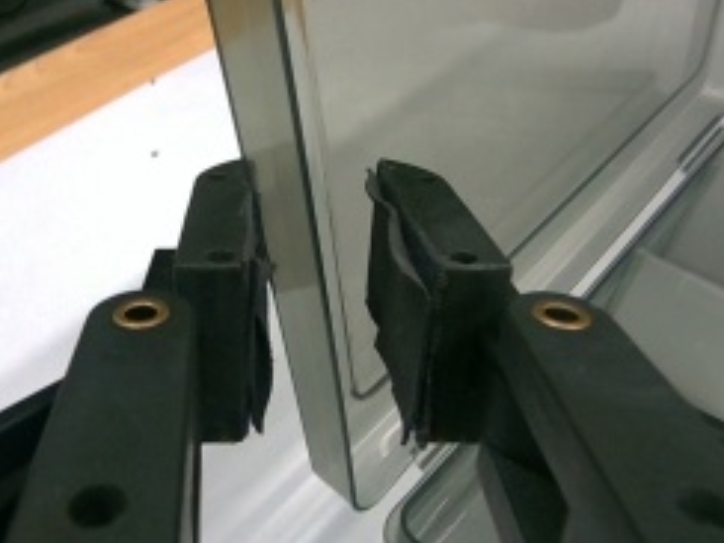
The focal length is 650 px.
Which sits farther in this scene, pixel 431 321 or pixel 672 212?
pixel 672 212

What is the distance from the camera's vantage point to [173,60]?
344 mm

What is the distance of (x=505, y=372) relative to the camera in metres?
0.08

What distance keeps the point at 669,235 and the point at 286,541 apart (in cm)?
13.0

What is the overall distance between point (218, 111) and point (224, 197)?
196 mm

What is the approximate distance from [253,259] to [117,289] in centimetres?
14.0

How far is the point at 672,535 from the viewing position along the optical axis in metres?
0.05

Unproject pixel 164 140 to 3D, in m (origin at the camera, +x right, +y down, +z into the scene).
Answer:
(-0.083, -0.055, 0.262)

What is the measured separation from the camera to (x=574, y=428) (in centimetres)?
6.1

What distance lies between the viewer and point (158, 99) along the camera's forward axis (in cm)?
28.2

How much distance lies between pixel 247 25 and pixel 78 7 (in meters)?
1.99

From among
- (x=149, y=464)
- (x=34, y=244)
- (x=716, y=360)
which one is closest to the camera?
(x=149, y=464)

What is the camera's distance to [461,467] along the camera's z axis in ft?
0.41

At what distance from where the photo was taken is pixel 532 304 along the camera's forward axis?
0.08 metres

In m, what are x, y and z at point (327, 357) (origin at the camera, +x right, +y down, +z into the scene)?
(-0.007, 0.015, 0.116)

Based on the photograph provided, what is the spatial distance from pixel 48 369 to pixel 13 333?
0.02 metres

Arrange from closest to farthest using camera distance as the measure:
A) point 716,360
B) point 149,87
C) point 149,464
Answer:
point 149,464, point 716,360, point 149,87

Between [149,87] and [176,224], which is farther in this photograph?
[149,87]

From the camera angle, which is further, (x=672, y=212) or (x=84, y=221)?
(x=84, y=221)

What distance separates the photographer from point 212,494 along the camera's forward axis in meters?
0.17

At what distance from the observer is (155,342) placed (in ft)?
0.22

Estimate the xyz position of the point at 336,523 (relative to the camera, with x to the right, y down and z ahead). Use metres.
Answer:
(-0.007, 0.063, 0.164)
